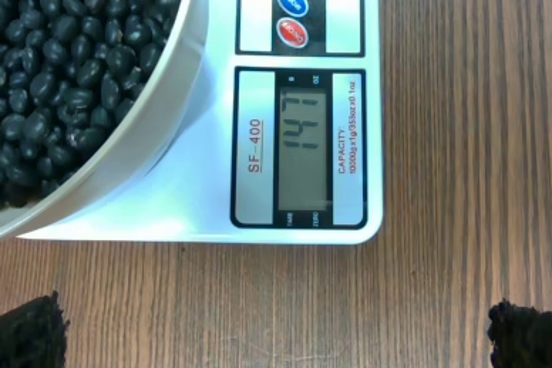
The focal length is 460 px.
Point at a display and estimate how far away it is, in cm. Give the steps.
Pixel: (303, 103)
Opposite edges: (303, 88), (303, 210)
Size in pixels = 210 - 88 = 122 px
Real size ≈ 5.2 cm
Depth = focal length * real size / size in pixels = 460 * 5.2 / 122 = 19.6 cm
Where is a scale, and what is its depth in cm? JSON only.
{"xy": [265, 176], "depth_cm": 19.1}
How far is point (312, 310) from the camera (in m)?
0.20
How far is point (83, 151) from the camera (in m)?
0.17
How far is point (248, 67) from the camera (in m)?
0.20
